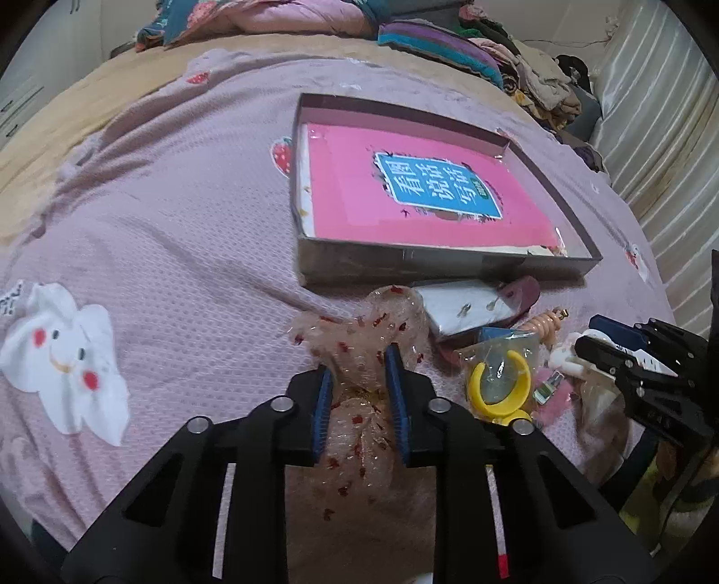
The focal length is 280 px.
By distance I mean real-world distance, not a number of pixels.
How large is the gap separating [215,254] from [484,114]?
58.1 cm

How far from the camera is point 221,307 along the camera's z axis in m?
0.14

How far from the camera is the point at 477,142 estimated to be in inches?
12.74

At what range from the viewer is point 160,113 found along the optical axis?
0.22 m

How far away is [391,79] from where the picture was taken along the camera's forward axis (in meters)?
0.43

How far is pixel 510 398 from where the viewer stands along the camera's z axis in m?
0.12

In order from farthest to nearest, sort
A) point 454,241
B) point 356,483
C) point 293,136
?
point 454,241, point 293,136, point 356,483

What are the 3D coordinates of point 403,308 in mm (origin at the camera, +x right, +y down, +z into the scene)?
(22, 11, 137)

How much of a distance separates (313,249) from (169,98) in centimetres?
32.7

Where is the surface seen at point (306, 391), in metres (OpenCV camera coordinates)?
(-0.018, 0.035, 0.086)

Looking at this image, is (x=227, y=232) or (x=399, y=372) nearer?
(x=399, y=372)

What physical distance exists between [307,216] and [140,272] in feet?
0.40

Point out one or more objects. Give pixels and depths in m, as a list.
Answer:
- sheer scrunchie (360,342): 0.123 m

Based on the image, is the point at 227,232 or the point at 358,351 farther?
the point at 227,232

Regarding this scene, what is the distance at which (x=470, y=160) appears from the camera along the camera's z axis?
0.31m

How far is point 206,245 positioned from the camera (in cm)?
15.3

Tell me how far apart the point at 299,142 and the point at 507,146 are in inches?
11.74

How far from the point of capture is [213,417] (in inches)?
4.41
